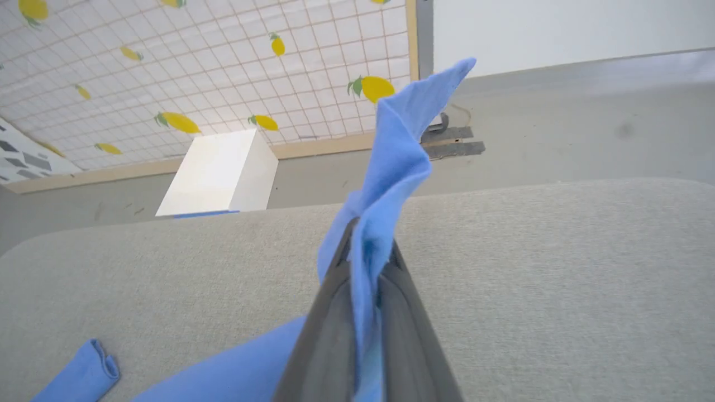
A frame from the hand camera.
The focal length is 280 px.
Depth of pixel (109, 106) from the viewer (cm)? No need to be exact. 77cm
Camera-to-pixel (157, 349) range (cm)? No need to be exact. 26cm
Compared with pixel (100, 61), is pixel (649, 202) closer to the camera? yes
